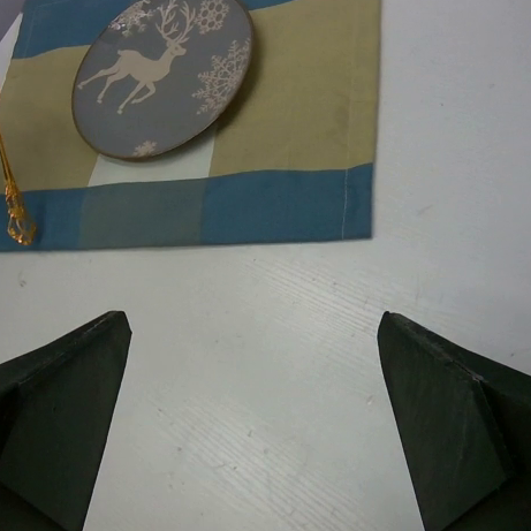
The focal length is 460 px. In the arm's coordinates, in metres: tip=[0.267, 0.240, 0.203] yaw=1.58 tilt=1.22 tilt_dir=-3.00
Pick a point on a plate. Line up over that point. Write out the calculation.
Plate: at (162, 69)
Going straight down, the gripper lands at: (348, 375)
Offset right in the image: about -0.172 m
Offset up in the image: about 0.320 m
Image right, in the arm's axes = (cos(yaw), sin(yaw)) = (cos(1.58), sin(1.58)) = (-0.009, 1.000)
Image up, in the arm's axes = (-sin(yaw), cos(yaw)) = (-1.000, -0.009)
Move = offset right * image right + offset up * image up = -0.172 * (-0.009, 1.000) + 0.320 * (-1.000, -0.009) = (-0.318, -0.175) m
Goal = tip + move = (0.267, 0.240) + (-0.318, -0.175) = (-0.051, 0.065) m
Distance to move = sqrt((-0.318)^2 + (-0.175)^2) = 0.363 m
Lined up to begin with (within 0.02 m)? 0.363 >= 0.02, so no
